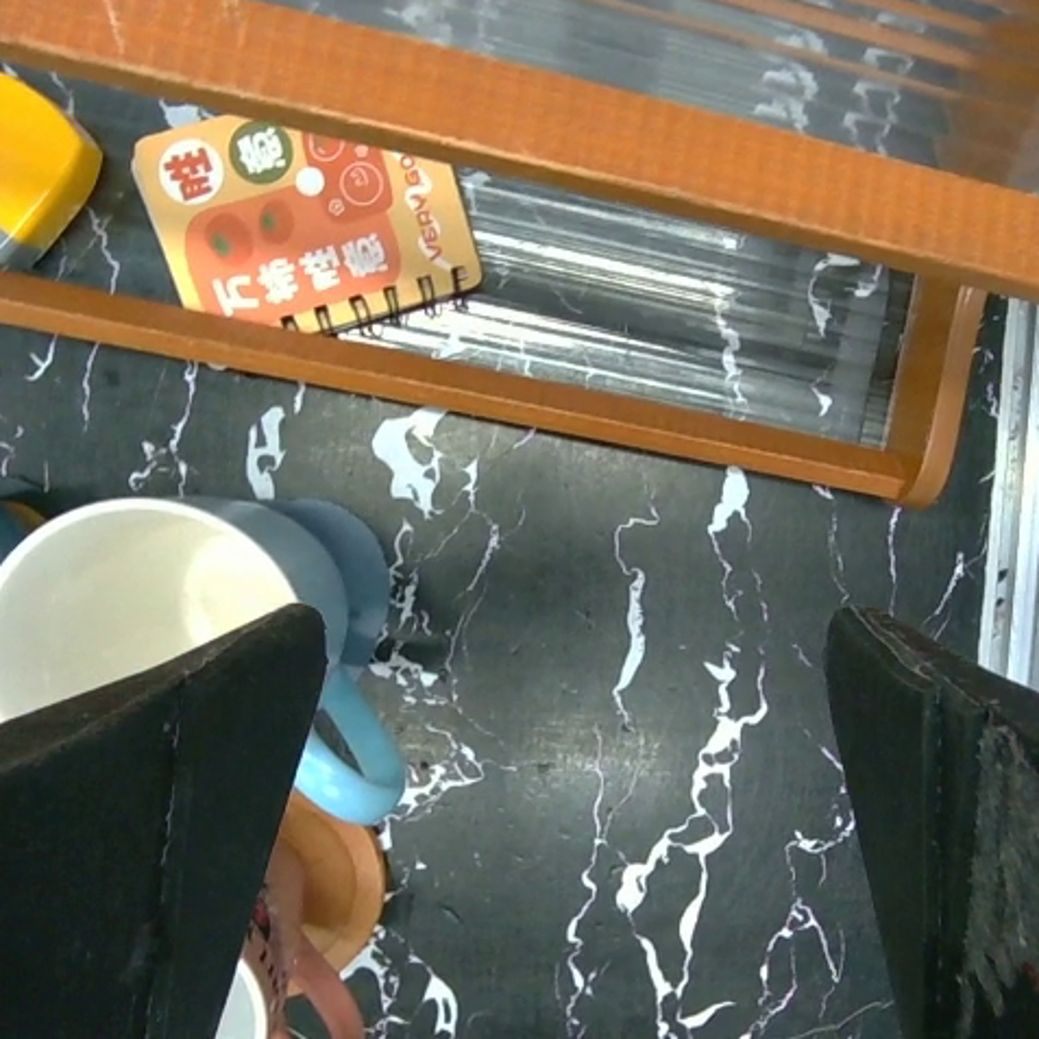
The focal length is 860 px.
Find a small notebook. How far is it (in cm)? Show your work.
Position in the image: (303, 223)
Endpoints: (143, 198), (480, 268)
Apparent size = sqrt((480 - 143)^2 + (268 - 198)^2) = 344 px
Physical size: about 11.9 cm
Distance from the camera = focal length * physical size / apparent size = 860 * 11.9 / 344 = 29.8 cm
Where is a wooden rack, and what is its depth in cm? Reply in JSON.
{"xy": [576, 125], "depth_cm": 16.7}
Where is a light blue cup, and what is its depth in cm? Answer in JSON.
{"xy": [129, 626], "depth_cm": 26.6}
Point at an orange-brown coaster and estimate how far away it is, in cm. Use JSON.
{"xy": [345, 887], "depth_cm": 32.6}
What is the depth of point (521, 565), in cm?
33.2
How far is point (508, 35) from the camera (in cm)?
17.0
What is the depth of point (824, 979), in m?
0.36
